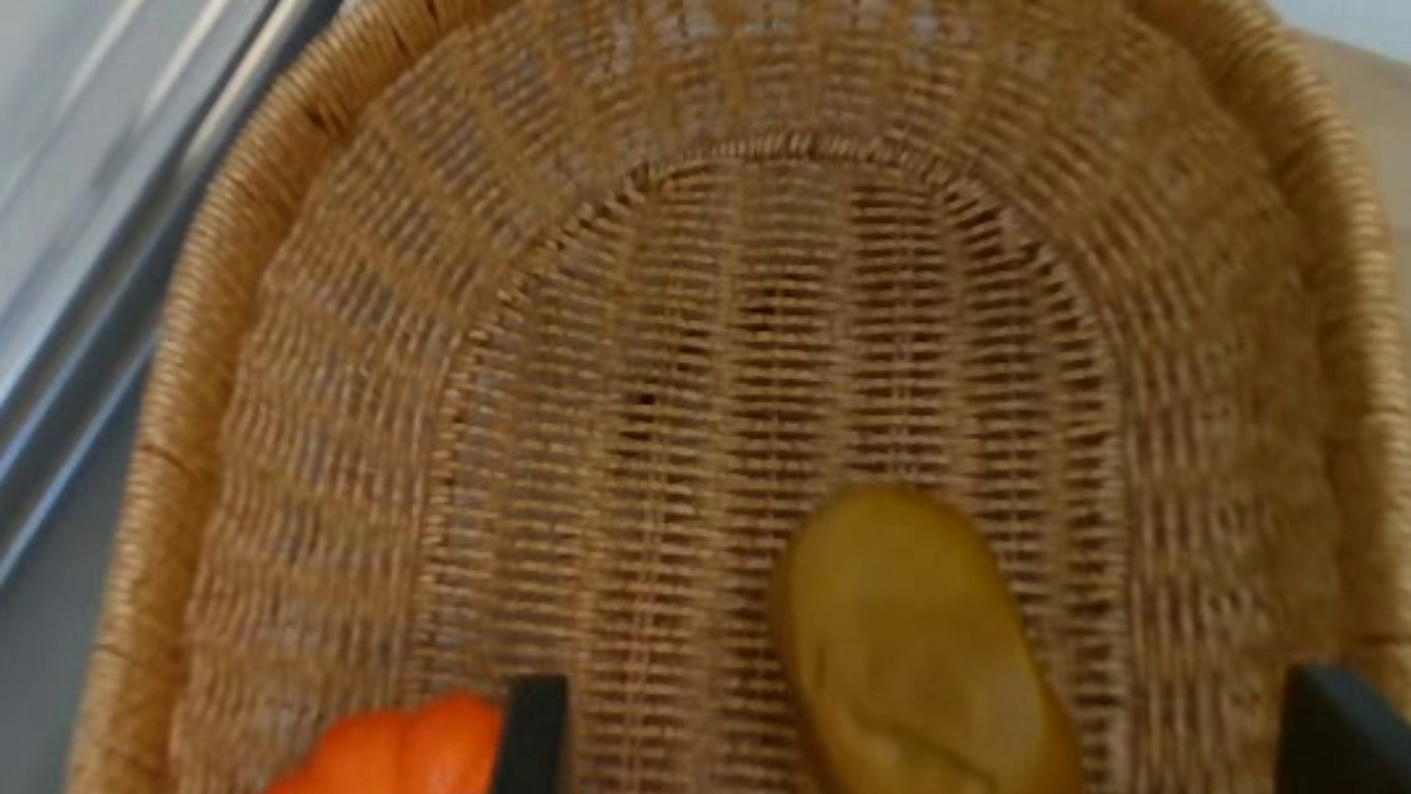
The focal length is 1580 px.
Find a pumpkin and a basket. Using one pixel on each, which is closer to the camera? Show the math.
Pumpkin: pixel (374, 790), depth: about 33.6 cm
Basket: pixel (250, 390), depth: about 39.3 cm
Comparison: 33.6 < 39.3
Closer to the camera: pumpkin
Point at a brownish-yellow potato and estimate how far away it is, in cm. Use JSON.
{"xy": [920, 695], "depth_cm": 32.5}
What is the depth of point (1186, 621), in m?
0.349
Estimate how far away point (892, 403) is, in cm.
39.9
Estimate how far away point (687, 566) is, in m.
0.394
